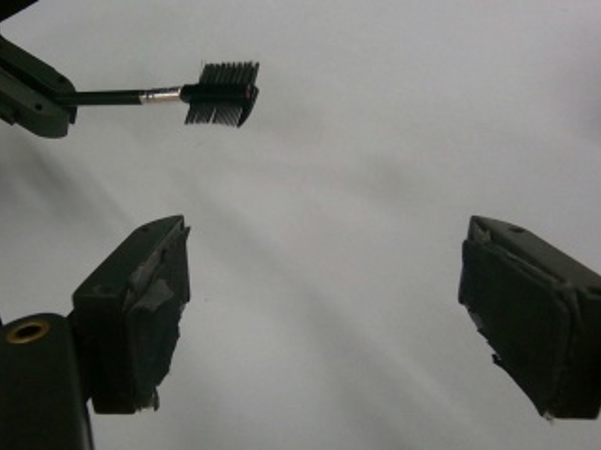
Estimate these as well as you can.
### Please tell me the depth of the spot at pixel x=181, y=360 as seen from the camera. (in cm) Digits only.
19

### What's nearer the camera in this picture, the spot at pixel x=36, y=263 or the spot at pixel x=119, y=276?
spot at pixel x=119, y=276

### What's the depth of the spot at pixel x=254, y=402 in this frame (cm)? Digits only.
17

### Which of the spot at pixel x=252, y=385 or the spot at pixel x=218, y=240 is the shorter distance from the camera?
spot at pixel x=252, y=385

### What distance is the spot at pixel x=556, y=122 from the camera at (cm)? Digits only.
21

